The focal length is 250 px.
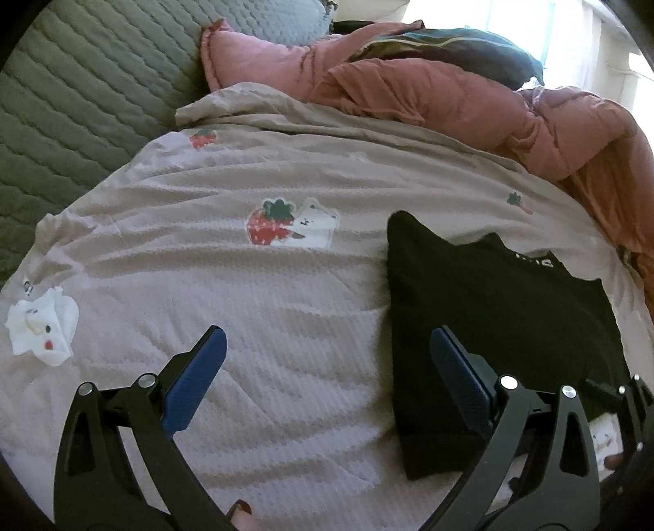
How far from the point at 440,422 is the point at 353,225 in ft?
0.662

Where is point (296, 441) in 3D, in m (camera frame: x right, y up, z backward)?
(-0.017, -0.104, -0.117)

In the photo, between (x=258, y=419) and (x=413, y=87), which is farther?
(x=413, y=87)

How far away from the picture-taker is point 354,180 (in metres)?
0.317

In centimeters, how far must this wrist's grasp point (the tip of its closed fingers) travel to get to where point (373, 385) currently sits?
6.3

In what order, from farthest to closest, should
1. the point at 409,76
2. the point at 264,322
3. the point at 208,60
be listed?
the point at 208,60, the point at 409,76, the point at 264,322

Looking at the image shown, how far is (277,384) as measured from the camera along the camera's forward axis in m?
0.145

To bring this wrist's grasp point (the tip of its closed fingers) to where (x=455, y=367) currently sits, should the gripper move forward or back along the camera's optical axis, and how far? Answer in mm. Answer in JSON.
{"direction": "back", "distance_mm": 48}

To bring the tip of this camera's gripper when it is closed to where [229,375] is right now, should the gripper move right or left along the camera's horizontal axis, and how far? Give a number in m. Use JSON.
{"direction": "left", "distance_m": 0.063}

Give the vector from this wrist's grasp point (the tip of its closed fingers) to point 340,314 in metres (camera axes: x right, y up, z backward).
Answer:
(0.011, -0.006, -0.056)

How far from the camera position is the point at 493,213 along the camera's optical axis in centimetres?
31.8

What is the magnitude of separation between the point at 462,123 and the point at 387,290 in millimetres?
416

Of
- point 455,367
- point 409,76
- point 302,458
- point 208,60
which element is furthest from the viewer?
point 208,60

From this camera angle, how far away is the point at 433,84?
0.365m

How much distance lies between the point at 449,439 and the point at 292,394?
102mm

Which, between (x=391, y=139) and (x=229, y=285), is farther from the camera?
(x=391, y=139)

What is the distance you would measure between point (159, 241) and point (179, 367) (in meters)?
0.185

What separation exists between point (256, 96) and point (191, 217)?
0.313 m

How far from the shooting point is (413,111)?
395mm

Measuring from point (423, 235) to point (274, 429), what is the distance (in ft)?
0.642

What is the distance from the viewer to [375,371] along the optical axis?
0.523 feet

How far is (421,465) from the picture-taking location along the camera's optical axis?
0.106m

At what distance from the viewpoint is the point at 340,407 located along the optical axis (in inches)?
5.47

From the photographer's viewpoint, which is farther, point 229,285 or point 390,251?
point 390,251

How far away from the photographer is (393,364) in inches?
6.15

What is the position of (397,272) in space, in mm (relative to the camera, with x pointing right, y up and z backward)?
(60, -10, -207)

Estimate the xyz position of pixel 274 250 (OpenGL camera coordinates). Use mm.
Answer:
(-46, 9, -220)
